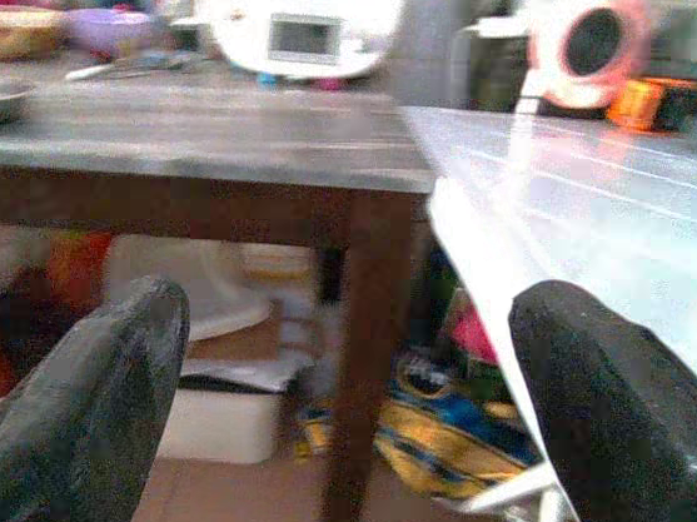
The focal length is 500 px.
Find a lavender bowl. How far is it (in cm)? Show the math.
Location: (105, 31)
Endpoints: (70, 33), (154, 33)
Span in pixels = 154 - 70 = 84 px
Real span ≈ 14.4 cm
Depth = focal length × real span / span in pixels = 500 × 14.4 / 84 = 85.7 cm
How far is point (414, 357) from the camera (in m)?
0.984
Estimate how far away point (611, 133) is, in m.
0.663
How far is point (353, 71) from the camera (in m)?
0.764
